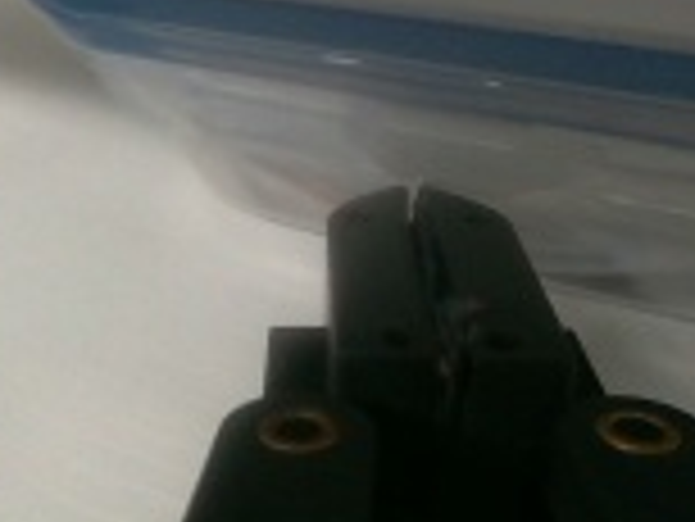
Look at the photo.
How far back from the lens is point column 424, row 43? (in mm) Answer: Around 88 millimetres.
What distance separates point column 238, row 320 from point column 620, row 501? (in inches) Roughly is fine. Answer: Around 3 inches.
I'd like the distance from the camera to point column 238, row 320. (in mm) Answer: Around 140 millimetres.
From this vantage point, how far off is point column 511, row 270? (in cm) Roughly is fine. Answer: Around 9 centimetres.
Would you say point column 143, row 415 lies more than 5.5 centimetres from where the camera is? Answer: Yes.
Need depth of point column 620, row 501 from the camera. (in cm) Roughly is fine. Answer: Around 7 centimetres.
